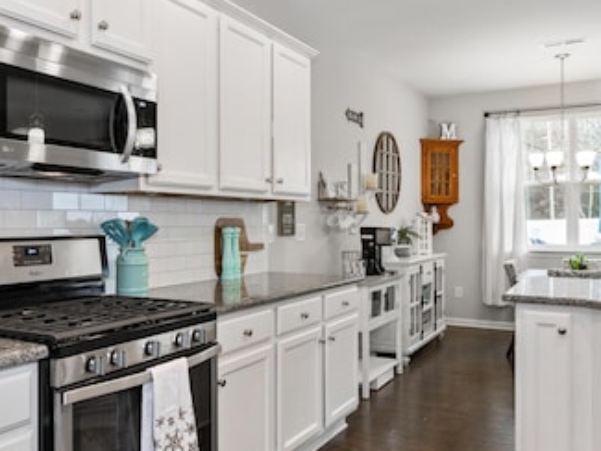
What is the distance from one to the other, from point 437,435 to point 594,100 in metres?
4.61

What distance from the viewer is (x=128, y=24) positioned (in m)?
2.20

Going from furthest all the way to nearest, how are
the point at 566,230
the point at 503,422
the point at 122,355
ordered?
the point at 566,230 > the point at 503,422 > the point at 122,355

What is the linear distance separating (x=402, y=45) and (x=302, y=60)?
182 cm

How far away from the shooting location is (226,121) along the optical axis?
295cm

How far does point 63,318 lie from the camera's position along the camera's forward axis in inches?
72.0

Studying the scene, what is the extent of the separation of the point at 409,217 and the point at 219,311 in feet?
15.7

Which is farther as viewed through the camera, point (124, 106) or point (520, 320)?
point (520, 320)

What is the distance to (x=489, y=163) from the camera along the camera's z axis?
23.2 ft

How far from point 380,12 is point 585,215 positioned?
384 cm

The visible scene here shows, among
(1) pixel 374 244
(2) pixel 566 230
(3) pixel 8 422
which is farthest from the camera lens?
(2) pixel 566 230

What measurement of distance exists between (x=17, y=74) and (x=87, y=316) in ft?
2.60

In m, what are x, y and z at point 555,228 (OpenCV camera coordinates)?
(2.84, 0.03, 6.99)

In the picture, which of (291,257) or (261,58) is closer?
(261,58)

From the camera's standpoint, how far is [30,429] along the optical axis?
1507 millimetres

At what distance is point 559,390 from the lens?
271 centimetres

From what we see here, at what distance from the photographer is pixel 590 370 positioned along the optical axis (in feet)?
8.67

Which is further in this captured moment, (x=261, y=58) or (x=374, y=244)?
(x=374, y=244)

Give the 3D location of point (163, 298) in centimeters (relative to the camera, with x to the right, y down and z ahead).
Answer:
(-58, 30, 244)

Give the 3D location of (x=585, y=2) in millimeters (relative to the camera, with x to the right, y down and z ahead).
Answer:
(1944, -1539, 4289)

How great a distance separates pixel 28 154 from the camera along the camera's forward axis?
1780mm

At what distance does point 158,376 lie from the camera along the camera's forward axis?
73.0 inches

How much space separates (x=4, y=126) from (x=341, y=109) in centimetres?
359
